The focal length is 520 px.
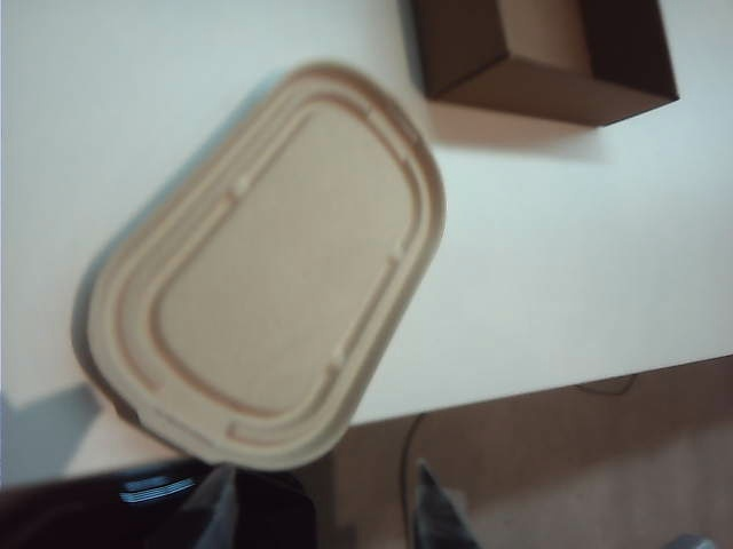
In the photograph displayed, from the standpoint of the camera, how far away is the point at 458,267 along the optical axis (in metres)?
0.326

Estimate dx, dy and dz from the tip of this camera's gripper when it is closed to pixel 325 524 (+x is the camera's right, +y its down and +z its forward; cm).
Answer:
(-9.3, 46.6, 96.2)

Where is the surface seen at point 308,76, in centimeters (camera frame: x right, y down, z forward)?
(-3.4, -9.9, 25.9)

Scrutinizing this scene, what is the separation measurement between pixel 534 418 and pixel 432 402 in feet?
4.131

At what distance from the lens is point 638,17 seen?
42.1 centimetres

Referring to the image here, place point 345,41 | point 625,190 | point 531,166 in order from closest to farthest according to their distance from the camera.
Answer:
1. point 345,41
2. point 531,166
3. point 625,190

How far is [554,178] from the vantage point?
40.4cm

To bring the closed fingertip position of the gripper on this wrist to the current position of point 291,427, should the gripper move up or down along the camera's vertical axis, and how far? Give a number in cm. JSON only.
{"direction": "down", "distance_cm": 2.9}

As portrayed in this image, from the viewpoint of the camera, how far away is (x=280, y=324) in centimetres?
23.7

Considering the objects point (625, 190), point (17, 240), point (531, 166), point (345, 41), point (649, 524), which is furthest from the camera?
point (649, 524)

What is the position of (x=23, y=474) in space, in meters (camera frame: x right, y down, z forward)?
(-0.121, 0.068, 0.179)

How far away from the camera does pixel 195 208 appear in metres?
0.220

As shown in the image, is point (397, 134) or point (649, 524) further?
point (649, 524)

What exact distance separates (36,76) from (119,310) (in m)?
0.094

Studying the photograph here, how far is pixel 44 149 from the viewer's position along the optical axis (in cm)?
19.6

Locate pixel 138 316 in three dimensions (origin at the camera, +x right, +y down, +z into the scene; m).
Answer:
(-0.092, 0.016, 0.202)

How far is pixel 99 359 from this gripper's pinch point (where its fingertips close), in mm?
133

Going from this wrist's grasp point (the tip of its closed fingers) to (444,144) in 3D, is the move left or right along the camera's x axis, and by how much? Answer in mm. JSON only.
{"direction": "right", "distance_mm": 53}

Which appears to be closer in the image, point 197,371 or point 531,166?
point 197,371

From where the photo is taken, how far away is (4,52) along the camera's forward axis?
0.630 feet

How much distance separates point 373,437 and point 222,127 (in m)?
1.006

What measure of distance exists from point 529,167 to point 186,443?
29.9 centimetres

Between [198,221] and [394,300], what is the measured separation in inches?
4.24

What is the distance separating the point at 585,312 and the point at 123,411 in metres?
0.336

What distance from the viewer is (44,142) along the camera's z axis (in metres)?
0.196

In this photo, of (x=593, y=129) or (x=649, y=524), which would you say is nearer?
(x=593, y=129)

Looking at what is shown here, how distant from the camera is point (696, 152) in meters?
0.583
